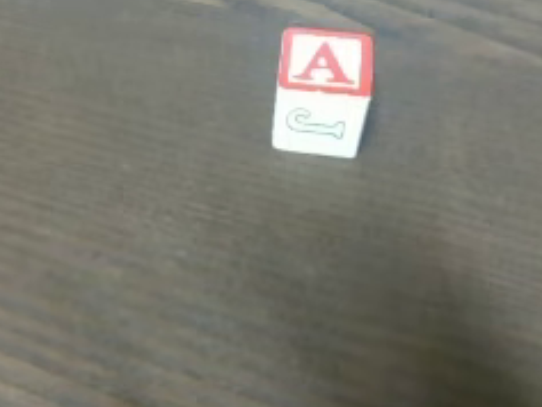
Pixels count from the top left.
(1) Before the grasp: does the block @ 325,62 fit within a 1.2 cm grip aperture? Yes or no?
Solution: No.
